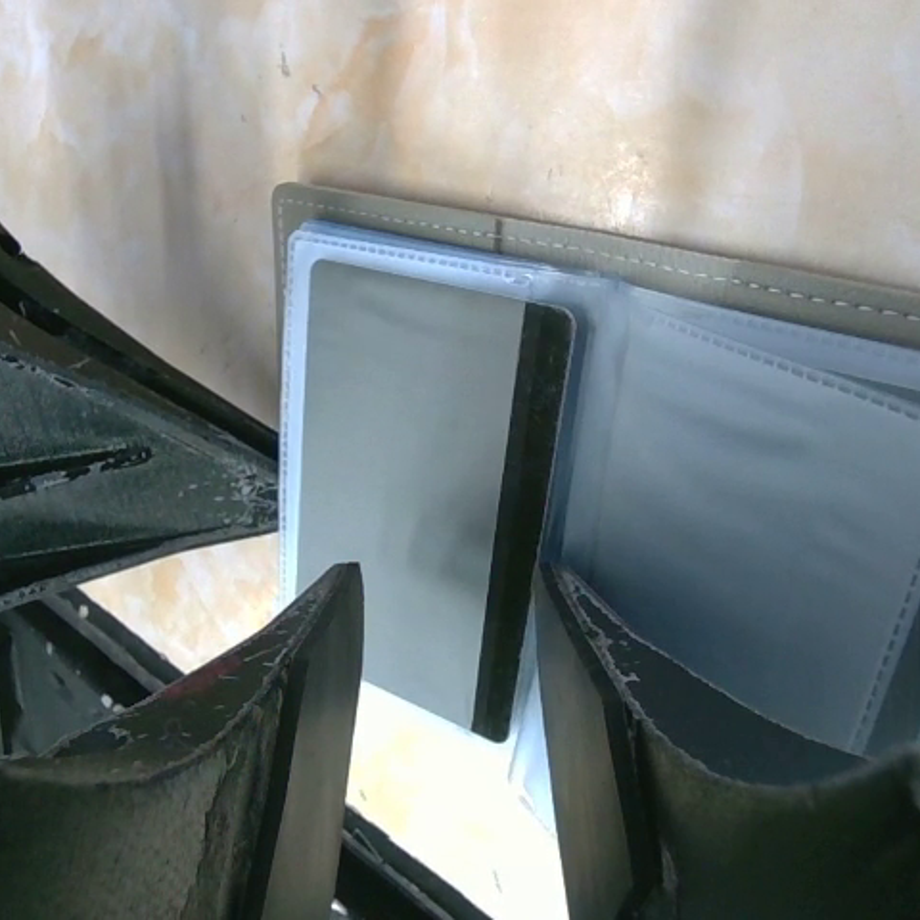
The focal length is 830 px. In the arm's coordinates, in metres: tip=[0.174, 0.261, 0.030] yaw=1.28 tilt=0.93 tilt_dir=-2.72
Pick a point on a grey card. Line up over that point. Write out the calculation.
Grey card: at (416, 460)
Spot straight below the gripper: (467, 573)
Offset right in the image: about -0.010 m
Offset up in the image: about 0.020 m
Image right, in the arm's axes = (cos(yaw), sin(yaw)) = (cos(1.28), sin(1.28)) = (0.287, 0.958)
Image up, in the arm's axes = (-sin(yaw), cos(yaw)) = (-0.958, 0.287)
Move = offset right * image right + offset up * image up = -0.010 * (0.287, 0.958) + 0.020 * (-0.958, 0.287) = (-0.022, -0.004) m
Goal = tip + move = (0.174, 0.261) + (-0.022, -0.004) = (0.152, 0.257) m
Distance to move = sqrt((-0.022)^2 + (-0.004)^2) = 0.022 m
Already lined up (within 0.02 m)? 0.022 >= 0.02, so no
